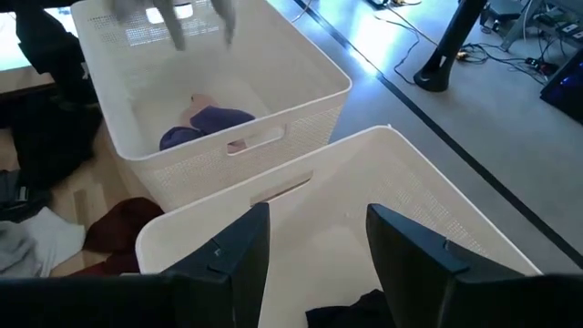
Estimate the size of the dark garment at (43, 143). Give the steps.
True span ≈ 15.1 cm
Edges: (13, 137), (92, 153)
Span in pixels = sqrt((92 - 13)^2 + (153 - 137)^2) = 81 px
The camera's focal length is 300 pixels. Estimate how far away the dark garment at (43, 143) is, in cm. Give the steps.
Distance from the camera = focal length * true span / span in pixels = 300 * 15.1 / 81 = 55.9 cm
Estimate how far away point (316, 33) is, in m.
2.515
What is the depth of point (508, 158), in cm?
180.4
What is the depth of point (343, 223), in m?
0.496
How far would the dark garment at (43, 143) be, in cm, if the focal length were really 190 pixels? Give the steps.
Distance from the camera = focal length * true span / span in pixels = 190 * 15.1 / 81 = 35.4 cm
